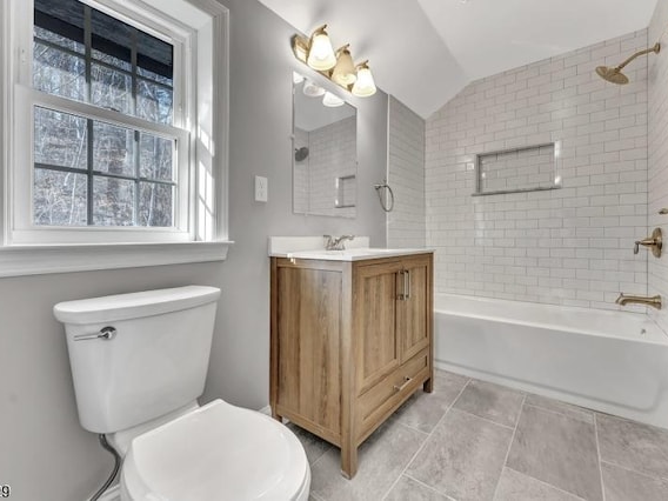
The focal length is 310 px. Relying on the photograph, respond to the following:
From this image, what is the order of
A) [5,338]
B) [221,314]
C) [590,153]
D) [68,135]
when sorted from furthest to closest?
[590,153]
[221,314]
[68,135]
[5,338]

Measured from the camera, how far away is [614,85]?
2.36 m

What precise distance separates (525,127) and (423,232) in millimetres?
1212

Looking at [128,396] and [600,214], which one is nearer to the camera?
[128,396]

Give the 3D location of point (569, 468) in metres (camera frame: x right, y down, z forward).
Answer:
(1.00, 0.93, 1.38)

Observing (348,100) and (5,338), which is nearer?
(5,338)

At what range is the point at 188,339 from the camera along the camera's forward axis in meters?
1.06

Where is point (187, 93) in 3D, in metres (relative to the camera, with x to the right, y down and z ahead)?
(-0.65, -0.69, 1.37)

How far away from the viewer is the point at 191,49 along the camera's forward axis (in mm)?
1375

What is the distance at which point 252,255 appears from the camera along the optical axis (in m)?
1.51

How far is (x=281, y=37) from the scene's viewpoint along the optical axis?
5.34 feet

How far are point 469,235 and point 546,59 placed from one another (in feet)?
5.00

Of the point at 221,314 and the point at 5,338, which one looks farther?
the point at 221,314

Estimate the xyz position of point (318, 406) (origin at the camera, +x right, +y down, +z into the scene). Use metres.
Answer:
(-0.07, 0.71, 1.43)

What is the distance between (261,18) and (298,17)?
9.1 inches

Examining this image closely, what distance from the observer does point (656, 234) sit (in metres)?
1.93

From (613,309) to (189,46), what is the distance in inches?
125

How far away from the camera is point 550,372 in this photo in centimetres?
197

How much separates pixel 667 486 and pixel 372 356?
4.04ft

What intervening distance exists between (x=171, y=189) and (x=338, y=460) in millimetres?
1409

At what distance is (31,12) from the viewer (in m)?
0.97

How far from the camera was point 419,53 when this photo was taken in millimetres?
2385

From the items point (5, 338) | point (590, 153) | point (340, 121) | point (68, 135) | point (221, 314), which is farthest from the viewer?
point (590, 153)
